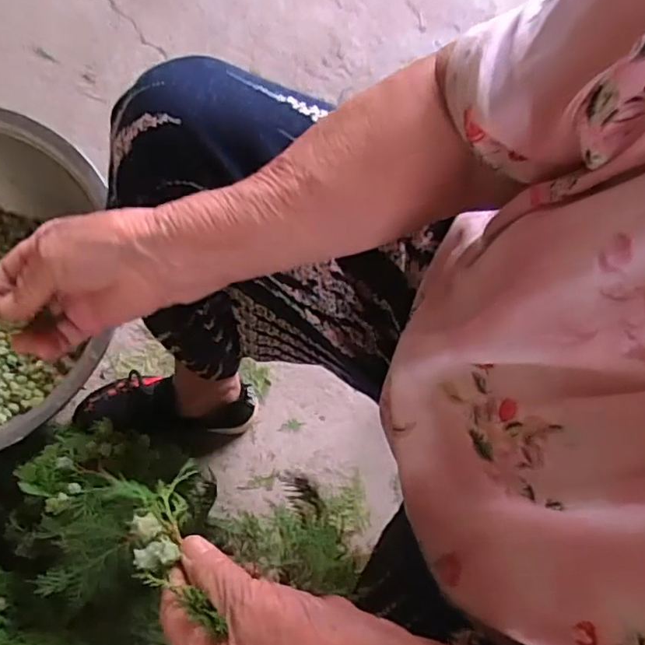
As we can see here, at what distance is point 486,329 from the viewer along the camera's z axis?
28.8 centimetres

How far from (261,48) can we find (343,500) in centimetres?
69.4

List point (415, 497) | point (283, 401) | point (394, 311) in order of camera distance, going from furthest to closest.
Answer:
point (283, 401)
point (394, 311)
point (415, 497)

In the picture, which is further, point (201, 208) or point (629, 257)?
point (201, 208)

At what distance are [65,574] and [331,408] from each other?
43.1 centimetres

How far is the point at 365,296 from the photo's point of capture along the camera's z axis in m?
0.44

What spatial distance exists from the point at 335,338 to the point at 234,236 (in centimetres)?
14.7

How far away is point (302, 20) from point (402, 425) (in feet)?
2.69

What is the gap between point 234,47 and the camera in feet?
3.07

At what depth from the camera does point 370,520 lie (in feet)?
2.41

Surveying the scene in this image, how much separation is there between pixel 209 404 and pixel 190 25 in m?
0.62

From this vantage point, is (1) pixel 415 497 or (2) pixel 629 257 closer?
(2) pixel 629 257

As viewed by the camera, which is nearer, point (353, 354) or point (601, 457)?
point (601, 457)

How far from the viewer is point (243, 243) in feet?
1.10

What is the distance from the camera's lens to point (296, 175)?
330 millimetres

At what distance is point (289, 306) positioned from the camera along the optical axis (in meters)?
0.46

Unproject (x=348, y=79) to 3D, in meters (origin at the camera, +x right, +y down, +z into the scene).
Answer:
(0.029, -0.375, 0.970)

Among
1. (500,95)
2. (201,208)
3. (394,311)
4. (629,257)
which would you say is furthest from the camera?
(394,311)

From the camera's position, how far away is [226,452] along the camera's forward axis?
0.72 meters

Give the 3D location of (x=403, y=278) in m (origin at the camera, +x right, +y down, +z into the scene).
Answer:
(0.053, -0.028, 0.432)

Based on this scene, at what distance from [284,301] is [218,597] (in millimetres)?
238

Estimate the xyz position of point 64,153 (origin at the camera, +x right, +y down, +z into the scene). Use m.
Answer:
(-0.324, -0.206, 0.693)

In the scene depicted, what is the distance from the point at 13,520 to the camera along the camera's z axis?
56.3 centimetres
